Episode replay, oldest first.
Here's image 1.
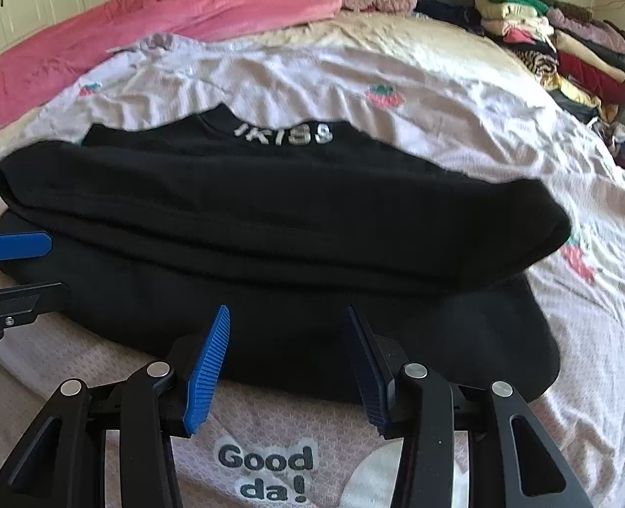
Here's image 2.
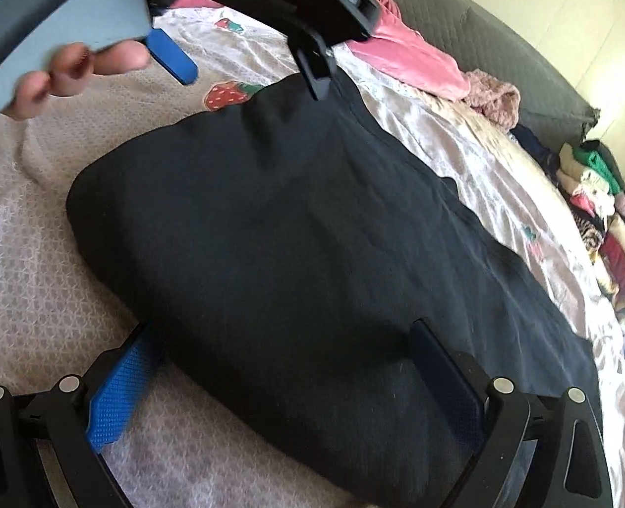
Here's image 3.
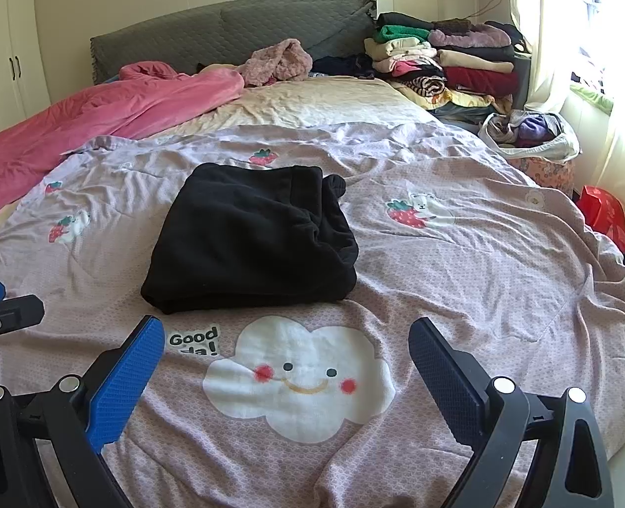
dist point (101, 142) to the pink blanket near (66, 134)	161 millimetres
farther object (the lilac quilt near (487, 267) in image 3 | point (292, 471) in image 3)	The lilac quilt near (487, 267) in image 3
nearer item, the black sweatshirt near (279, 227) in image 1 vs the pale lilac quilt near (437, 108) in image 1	The black sweatshirt
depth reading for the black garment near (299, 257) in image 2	112 millimetres
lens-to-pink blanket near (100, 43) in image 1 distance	503 millimetres
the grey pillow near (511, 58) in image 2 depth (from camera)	1259 millimetres
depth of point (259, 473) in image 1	113 millimetres
